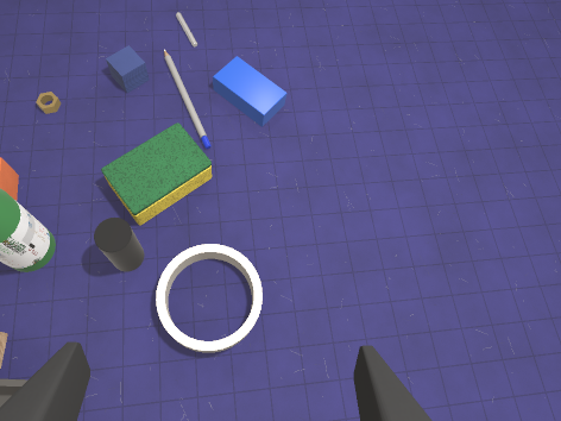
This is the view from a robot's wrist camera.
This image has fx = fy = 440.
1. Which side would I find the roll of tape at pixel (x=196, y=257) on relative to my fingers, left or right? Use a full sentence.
Compared with the jaws, the roll of tape is off to the left.
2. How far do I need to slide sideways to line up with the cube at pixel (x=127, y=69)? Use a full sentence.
The left/right gap between the gripper fingers and the cube at pixel (x=127, y=69) measures 5.1 in left.
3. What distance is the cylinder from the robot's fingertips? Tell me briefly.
The cylinder sits 10.0 in from the gripper's fingertips.
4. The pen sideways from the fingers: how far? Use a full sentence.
The lateral shift required before the jaws line up with the pen is 2.7 in left.
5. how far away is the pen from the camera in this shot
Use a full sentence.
Relative to the camera, the pen sits at a depth of 18.6 in.
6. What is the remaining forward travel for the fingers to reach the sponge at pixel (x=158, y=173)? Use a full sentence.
Depth-wise, along the approach, the sponge at pixel (x=158, y=173) lies in front of the fingers by 10.8 in.
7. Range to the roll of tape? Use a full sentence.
From the viewpoint of this photo, the roll of tape is 15.7 in away.
